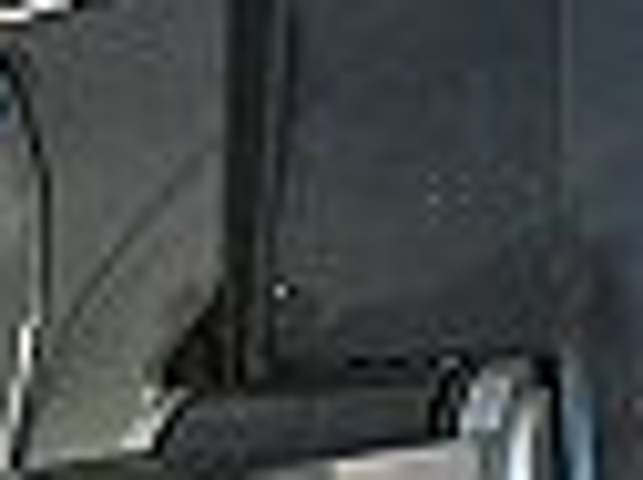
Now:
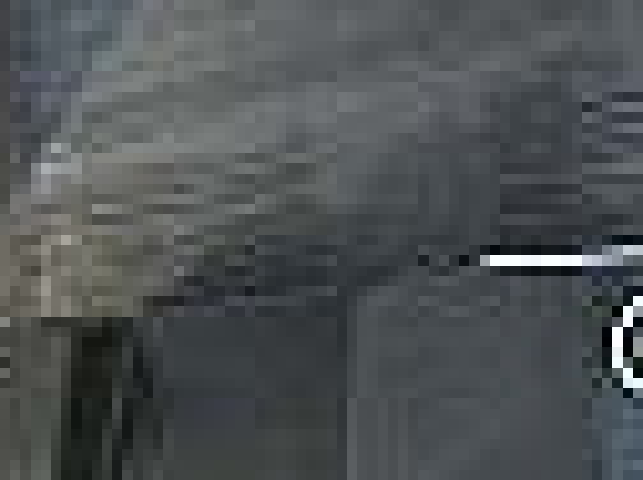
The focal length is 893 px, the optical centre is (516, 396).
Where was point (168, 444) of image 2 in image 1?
[342, 100]
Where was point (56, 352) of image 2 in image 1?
out of view
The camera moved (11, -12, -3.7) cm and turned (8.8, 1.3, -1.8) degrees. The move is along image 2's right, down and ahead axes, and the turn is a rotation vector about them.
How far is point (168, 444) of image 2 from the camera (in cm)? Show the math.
In image 1: (342, 100)
Lens distortion: small
Corrected for the turn = (342, 100) rotated by (-8.8, -1.3, 1.8) degrees = (335, 240)
Shift in y = 240 - 444 = -204 px
Pixels from centre = 240 - 396 = -156 px
Depth = (focal length * move down - pixels from centre * move ahead) / shift = (893 * (-12) - (-156) * (-3.7)) / (-204) = (-10716 - 577.2) / (-204) = -11293.2 / (-204) = 55.4 cm
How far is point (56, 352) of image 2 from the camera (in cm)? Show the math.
In image 1: out of view, so can't triangulate
Depth by eye ≈ 54.6 cm
